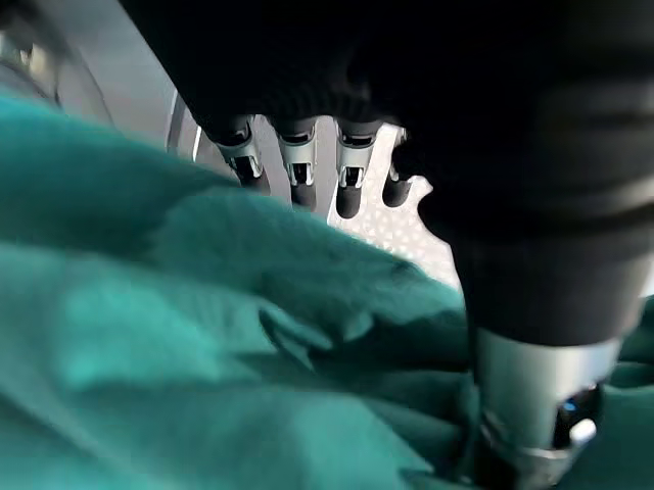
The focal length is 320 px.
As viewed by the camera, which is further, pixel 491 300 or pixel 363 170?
pixel 363 170

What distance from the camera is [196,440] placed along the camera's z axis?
8.6 cm

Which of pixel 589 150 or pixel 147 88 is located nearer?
pixel 589 150

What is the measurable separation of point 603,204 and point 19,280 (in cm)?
13.6

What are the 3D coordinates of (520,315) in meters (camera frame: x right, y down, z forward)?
(0.035, 0.010, 0.060)

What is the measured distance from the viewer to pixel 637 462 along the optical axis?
3.35 inches

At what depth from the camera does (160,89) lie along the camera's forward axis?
264mm

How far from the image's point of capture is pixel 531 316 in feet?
0.194

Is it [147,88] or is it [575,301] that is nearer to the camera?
[575,301]

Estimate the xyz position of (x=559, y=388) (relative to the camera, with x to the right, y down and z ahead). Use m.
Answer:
(0.043, 0.024, 0.061)

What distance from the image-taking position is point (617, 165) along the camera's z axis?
46 millimetres

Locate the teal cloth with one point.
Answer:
[205,338]

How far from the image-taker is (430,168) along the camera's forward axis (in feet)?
0.208

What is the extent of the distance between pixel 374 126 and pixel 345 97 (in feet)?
0.158

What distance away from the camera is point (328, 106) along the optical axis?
0.083m

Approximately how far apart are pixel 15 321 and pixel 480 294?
113 millimetres

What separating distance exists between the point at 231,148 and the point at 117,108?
0.214 m

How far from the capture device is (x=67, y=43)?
0.263 meters
